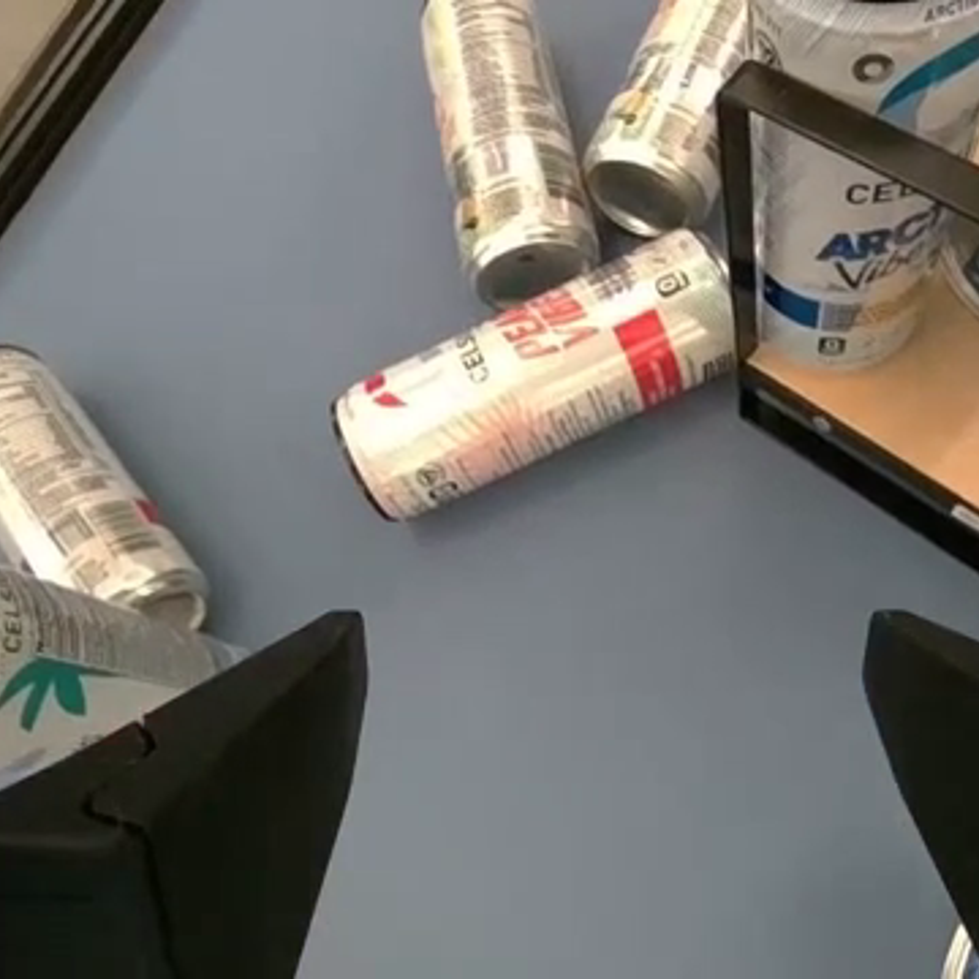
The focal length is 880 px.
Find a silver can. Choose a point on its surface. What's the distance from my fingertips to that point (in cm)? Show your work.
Where the fingertips would meet: pixel (617, 648), depth: about 11.0 cm
Silver can: pixel (523, 227), depth: about 34.4 cm
Ahead = object depth - fingertip depth = 34.4 - 11.0 = 23.4 cm
Right of the fingertips: about -1.5 cm
Down from the fingertips: about -12.3 cm
Total distance = sqrt(ahead^2 + right^2 + down^2) = sqrt(23.4^2 + (-1.5)^2 + (-12.3)^2) = 26.5 cm
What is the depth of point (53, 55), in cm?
49.0
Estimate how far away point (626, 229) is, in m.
0.390
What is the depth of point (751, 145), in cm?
21.1
